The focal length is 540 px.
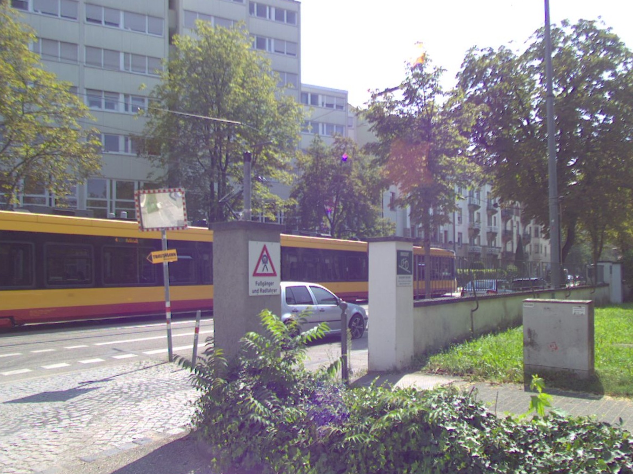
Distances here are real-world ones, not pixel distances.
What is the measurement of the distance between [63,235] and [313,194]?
25.0 m

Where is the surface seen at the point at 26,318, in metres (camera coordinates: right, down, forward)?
(-8.16, 2.23, 14.92)

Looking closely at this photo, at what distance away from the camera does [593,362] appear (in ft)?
21.5

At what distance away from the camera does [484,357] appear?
25.9 ft

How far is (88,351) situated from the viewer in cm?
1151

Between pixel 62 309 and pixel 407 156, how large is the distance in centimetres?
1176

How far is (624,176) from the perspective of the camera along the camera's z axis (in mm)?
26866

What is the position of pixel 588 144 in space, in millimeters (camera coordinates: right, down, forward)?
(13556, -4433, 27408)

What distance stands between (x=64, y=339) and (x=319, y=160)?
28.0 meters

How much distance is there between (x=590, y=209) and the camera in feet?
89.8

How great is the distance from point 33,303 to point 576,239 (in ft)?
97.9

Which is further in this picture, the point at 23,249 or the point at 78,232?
the point at 78,232

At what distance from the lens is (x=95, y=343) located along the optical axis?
42.0ft

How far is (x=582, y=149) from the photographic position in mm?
30650

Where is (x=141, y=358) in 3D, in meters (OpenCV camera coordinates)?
(-3.57, 2.42, 10.86)

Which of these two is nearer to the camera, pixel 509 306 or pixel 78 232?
pixel 509 306

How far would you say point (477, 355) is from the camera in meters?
8.04

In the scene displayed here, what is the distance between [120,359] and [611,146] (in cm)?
2642

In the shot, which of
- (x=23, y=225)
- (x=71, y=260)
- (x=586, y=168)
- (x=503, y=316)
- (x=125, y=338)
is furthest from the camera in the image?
(x=586, y=168)

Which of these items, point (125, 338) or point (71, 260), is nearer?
point (125, 338)

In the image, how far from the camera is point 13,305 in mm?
14432

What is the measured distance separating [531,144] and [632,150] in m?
4.43

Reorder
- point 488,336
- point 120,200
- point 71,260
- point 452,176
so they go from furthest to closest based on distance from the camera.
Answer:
point 120,200
point 452,176
point 71,260
point 488,336
